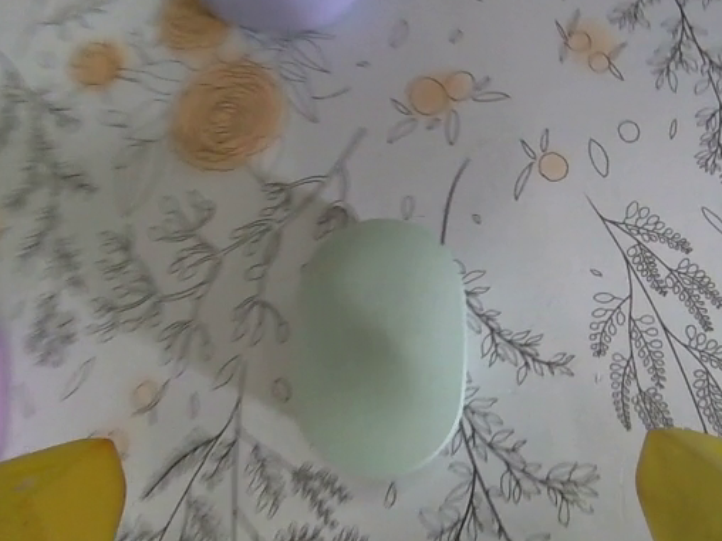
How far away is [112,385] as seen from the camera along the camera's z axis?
16.4 centimetres

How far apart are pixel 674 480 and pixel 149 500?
132mm

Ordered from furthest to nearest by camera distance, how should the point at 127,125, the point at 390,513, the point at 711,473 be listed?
the point at 127,125 → the point at 390,513 → the point at 711,473

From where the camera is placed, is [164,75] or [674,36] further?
[164,75]

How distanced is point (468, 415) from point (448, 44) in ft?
0.359

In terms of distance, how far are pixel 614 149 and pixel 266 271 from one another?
0.104 metres

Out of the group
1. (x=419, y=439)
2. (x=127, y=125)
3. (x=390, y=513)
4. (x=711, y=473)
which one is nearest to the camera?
(x=711, y=473)

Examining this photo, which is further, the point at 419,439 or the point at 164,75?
the point at 164,75

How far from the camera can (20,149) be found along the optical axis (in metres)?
0.191

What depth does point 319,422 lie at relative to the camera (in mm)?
126

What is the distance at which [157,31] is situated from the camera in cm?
19.1

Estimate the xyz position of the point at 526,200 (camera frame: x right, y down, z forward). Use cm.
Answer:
(4.6, -1.9, 15.2)

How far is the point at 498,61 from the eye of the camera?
6.42 inches

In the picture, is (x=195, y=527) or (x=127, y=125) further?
(x=127, y=125)

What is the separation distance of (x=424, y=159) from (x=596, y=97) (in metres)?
0.052

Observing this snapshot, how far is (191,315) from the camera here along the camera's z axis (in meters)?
0.164

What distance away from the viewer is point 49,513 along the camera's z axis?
0.249ft

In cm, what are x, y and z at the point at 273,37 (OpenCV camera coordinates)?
(-2.9, -7.7, 18.1)

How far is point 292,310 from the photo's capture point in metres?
0.158

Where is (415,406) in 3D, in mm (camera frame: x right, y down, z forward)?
(12, 30, 122)

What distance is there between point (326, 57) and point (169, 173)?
6.2 cm

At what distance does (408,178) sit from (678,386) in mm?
88

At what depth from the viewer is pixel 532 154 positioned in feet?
0.507
